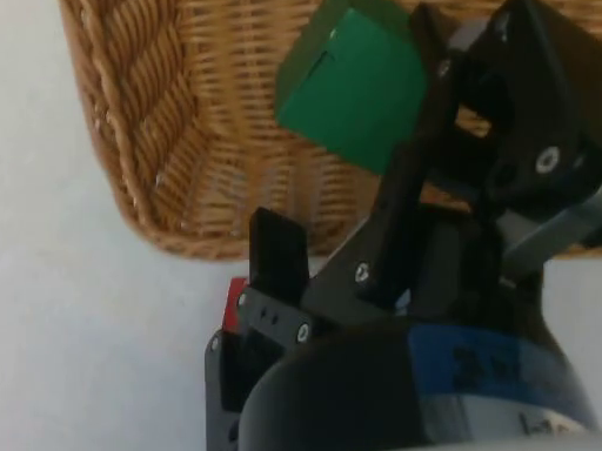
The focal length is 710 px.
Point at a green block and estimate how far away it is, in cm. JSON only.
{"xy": [352, 78], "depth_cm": 25.7}
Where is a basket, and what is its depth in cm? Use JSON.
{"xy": [184, 19], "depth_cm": 30.6}
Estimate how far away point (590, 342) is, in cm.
39.5
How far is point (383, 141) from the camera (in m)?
0.27
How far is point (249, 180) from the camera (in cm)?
33.3
